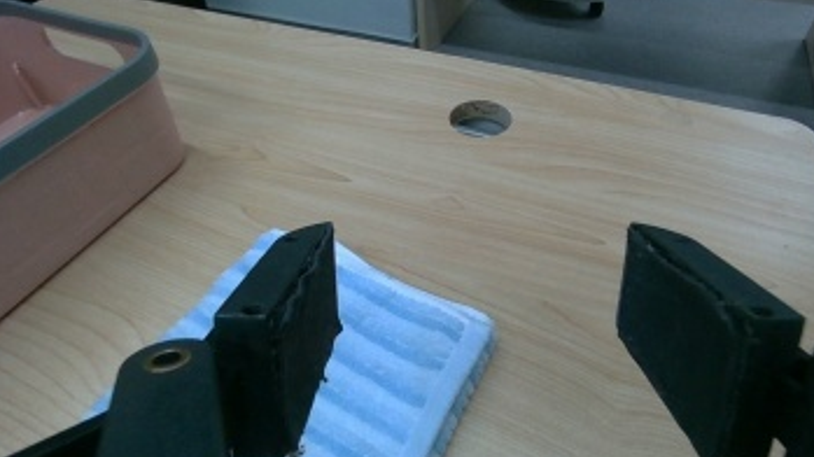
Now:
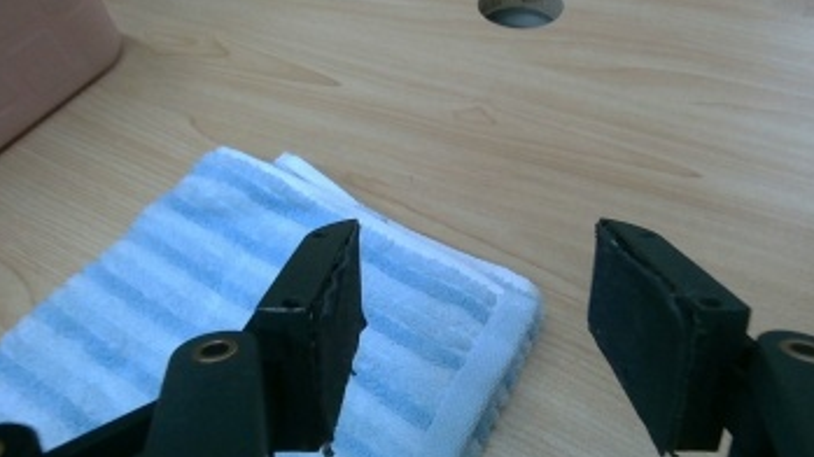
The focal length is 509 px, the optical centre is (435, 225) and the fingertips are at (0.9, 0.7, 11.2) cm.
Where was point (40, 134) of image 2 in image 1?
[130, 219]
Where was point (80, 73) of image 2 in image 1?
[158, 174]
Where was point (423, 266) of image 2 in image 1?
[417, 307]
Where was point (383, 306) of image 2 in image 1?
[390, 334]
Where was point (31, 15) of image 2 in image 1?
[135, 138]
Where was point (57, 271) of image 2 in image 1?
[157, 319]
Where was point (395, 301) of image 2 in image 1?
[398, 331]
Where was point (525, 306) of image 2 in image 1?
[484, 331]
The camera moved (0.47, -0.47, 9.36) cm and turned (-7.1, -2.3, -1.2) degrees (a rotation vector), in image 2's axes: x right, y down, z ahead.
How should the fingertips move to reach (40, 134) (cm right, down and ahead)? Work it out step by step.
Match in image 1: (130, 219)
Lens distortion: small
With the camera's turn undone = (130, 219) rotated by (7.1, 2.3, 1.2) degrees = (155, 150)
Shift in x = 155 - 40 = 115 px
Pixels from centre = 155 - 435 = -280 px
Depth = (focal length × move right - pixels from centre × move ahead) / shift = (509 × 0.47 - (-280) × 9.36) / 115 = (239.23 - (-2620.8)) / 115 = 2860.03 / 115 = 24.9 cm
Right of the camera ≈ -19.5 cm
Down from the camera ≈ -4.5 cm
Offset = (right, down, depth) - fingertips = (-19.5, -4.5, 24.9) - (0.9, 0.7, 11.2) = (-20.4, -5.2, 13.7) cm
Would the fingertips close on that exact spot? no
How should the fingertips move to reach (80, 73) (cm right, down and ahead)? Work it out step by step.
Match in image 1: (158, 174)
Lens distortion: small
With the camera's turn undone = (158, 174) rotated by (7.1, 2.3, 1.2) degrees = (180, 105)
Shift in x = 180 - 80 = 100 px
Pixels from centre = 180 - 435 = -255 px
Depth = (focal length × move right - pixels from centre × move ahead) / shift = (509 × 0.47 - (-255) × 9.36) / 100 = (239.23 - (-2386.8)) / 100 = 2626.03 / 100 = 26.3 cm
Right of the camera ≈ -18.5 cm
Down from the camera ≈ -8.0 cm
Offset = (right, down, depth) - fingertips = (-18.5, -8.0, 26.3) - (0.9, 0.7, 11.2) = (-19.4, -8.7, 15.1) cm
Would the fingertips close on that exact spot? no
